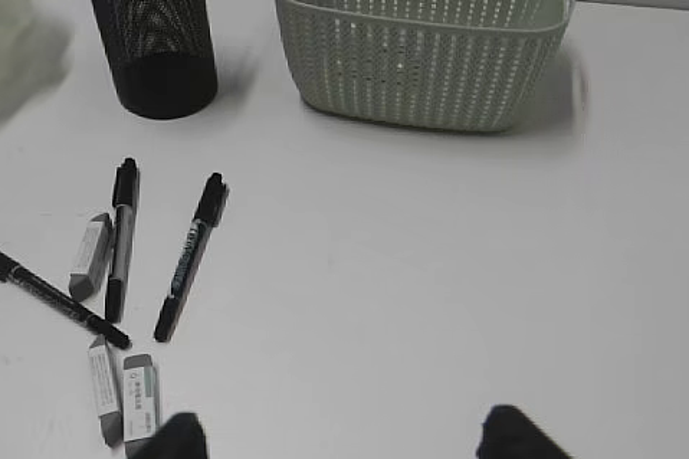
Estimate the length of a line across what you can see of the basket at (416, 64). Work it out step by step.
True span: about 17.2 cm
Edge pixels: (289, 66), (545, 66)
Apparent span = 545 - 289 = 256 px
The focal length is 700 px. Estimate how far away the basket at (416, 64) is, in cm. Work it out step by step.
Distance from the camera = focal length * true span / apparent span = 700 * 17.2 / 256 = 47.0 cm
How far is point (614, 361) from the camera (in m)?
0.39
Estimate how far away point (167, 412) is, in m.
0.36
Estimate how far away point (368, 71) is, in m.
0.47
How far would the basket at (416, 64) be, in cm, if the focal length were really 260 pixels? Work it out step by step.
Distance from the camera = focal length * true span / apparent span = 260 * 17.2 / 256 = 17.5 cm
